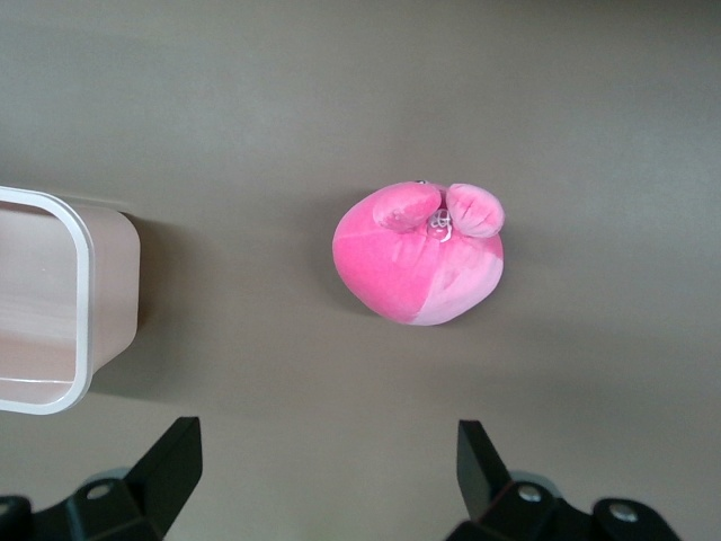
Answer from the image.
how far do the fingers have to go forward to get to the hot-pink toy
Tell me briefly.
It's 247 mm.

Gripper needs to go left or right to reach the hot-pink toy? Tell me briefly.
right

